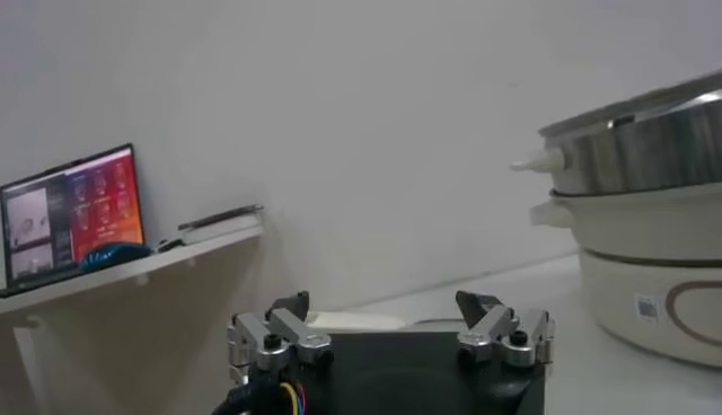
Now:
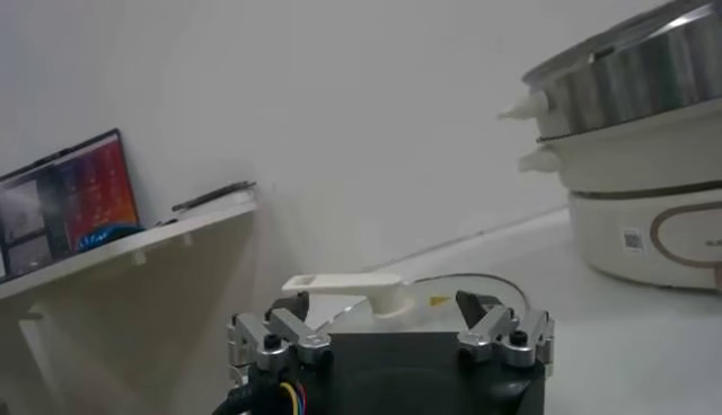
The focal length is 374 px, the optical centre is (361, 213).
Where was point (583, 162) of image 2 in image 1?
[598, 224]
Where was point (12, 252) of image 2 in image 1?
[15, 257]
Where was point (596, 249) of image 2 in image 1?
[607, 311]
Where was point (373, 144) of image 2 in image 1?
[384, 177]
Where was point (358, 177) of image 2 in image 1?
[366, 208]
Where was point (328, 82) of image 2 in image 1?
[343, 113]
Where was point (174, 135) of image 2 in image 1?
[186, 154]
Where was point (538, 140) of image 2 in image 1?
[552, 193]
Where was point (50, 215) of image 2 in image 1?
[56, 224]
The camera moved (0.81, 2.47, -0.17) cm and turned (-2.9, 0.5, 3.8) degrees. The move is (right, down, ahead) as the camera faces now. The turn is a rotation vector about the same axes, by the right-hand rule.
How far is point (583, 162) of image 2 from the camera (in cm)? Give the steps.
Match in image 1: (598, 224)
Lens distortion: small
Without the rotation = (598, 224) rotated by (2.9, -0.5, -3.8) degrees = (593, 190)
Shift in y = 190 − 162 = 28 px
Pixels from centre = 190 − 213 = -23 px
Depth = (focal length × move down − pixels from centre × move ahead) / shift = (374 × 2.47 − (-23) × (-0.17)) / 28 = (923.78 − 3.91) / 28 = 919.87 / 28 = 32.9 cm
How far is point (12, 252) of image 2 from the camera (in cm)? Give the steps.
Match in image 1: (15, 257)
Lens distortion: small
Without the rotation = (15, 257) rotated by (2.9, -0.5, -3.8) degrees = (14, 261)
Shift in y = 261 − 252 = 9 px, too small to triangulate
Estimated depth ≈ 92.7 cm
